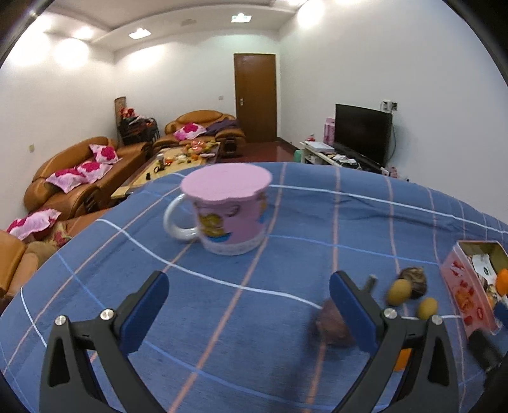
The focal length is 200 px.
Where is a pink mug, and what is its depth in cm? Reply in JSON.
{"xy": [226, 194], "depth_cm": 18.1}
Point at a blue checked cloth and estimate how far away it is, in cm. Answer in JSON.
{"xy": [223, 347], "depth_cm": 12.7}
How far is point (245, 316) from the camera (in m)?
0.152
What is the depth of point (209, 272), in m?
0.200
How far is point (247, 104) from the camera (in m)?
3.603
